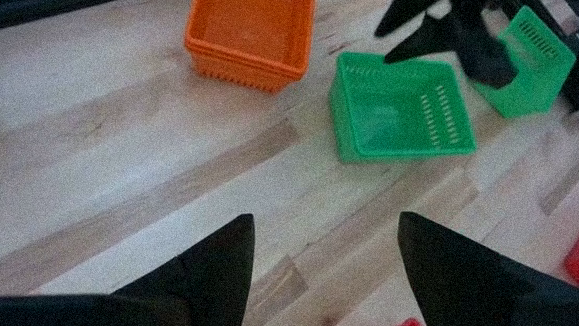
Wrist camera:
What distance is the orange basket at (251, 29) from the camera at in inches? 15.4
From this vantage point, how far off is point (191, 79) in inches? 14.1
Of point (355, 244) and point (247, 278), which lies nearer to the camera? point (247, 278)
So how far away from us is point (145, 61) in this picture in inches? 13.7
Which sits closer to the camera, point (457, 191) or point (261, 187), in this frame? point (261, 187)
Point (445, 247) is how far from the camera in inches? 3.0
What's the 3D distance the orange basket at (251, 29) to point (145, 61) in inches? 4.8
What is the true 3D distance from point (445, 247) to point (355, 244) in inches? 11.4
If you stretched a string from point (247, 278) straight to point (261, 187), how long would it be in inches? 10.0
